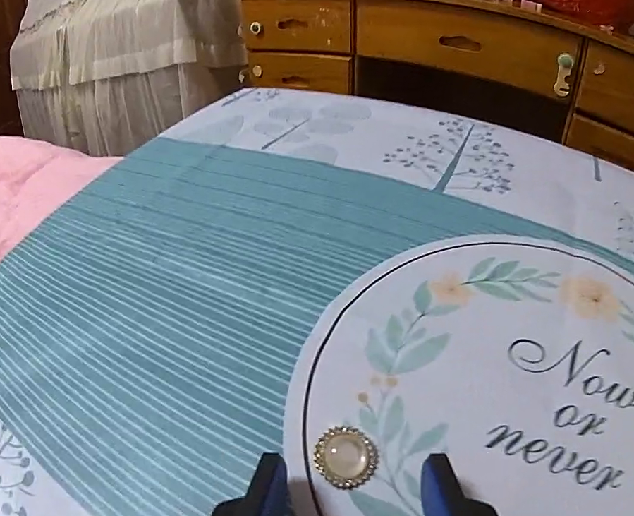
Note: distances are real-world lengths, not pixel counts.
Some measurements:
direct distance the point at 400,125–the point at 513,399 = 10 in
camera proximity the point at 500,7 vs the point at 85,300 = The point at 85,300
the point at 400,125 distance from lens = 13 in
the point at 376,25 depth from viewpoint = 35 in
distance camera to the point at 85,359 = 7 in
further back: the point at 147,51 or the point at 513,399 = The point at 147,51
